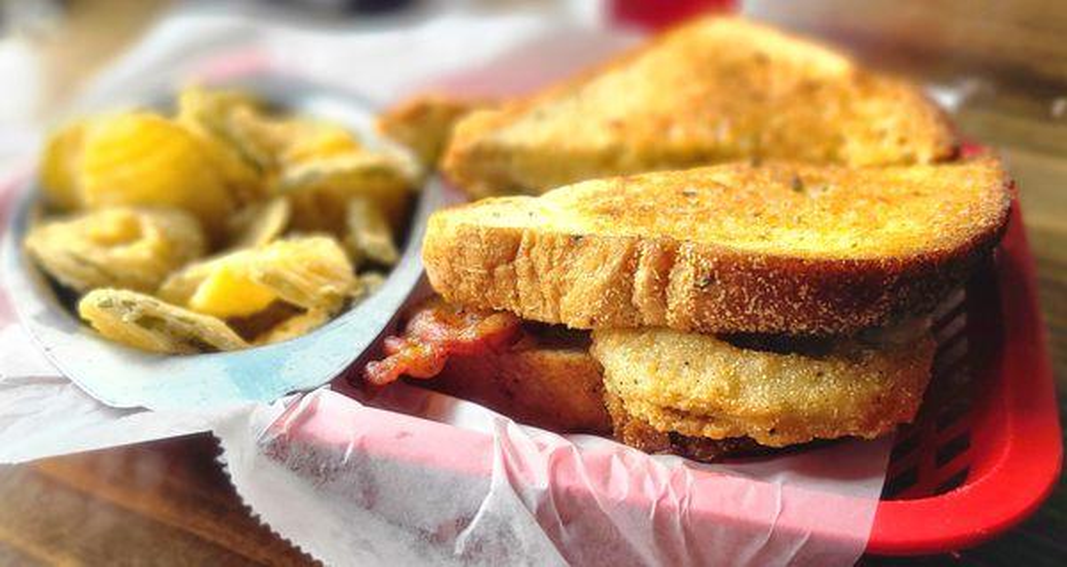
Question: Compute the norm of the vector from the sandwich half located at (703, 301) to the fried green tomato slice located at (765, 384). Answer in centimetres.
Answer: 2.1

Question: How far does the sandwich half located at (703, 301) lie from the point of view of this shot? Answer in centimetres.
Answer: 31.4

